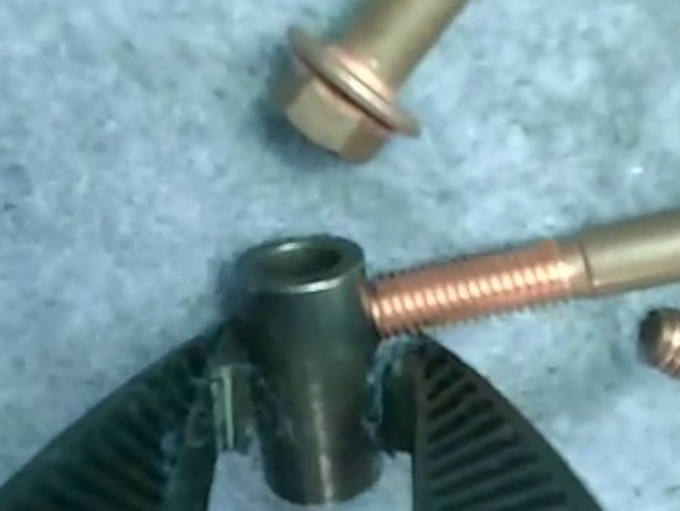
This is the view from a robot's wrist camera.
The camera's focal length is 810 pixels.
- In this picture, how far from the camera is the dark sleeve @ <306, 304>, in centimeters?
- 10.1cm.
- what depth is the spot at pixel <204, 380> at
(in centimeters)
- 10.8cm.
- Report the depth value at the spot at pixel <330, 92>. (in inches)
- 3.7in.
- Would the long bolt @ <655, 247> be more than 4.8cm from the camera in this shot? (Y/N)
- Y.
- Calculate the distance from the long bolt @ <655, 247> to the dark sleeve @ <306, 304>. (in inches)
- 1.8in.
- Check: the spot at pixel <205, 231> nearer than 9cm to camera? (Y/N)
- N.
